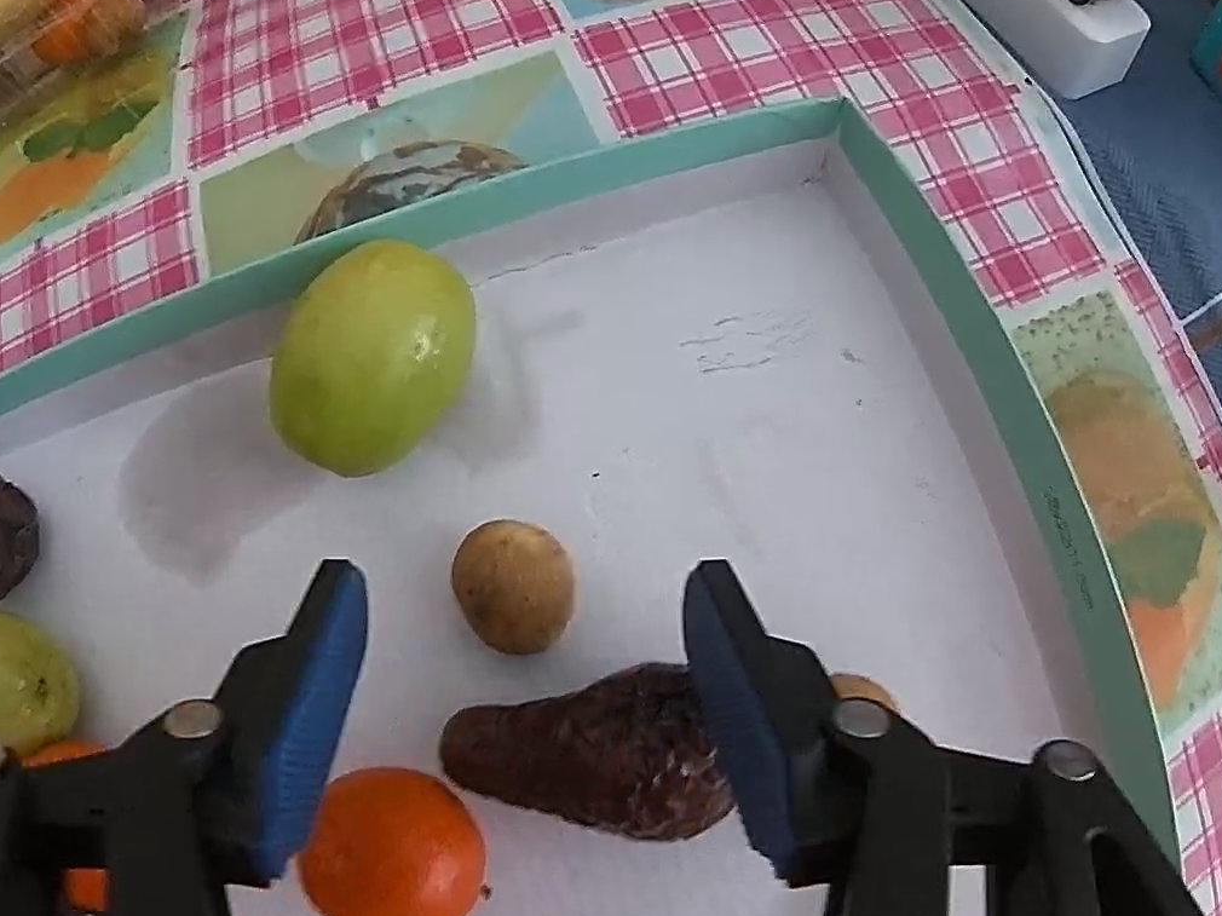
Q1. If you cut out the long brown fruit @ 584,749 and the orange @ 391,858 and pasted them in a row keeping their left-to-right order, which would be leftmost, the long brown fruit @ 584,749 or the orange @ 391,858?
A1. the orange

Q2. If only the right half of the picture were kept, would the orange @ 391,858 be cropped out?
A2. yes

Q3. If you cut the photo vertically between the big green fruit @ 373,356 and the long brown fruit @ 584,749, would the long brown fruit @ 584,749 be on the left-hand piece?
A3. no

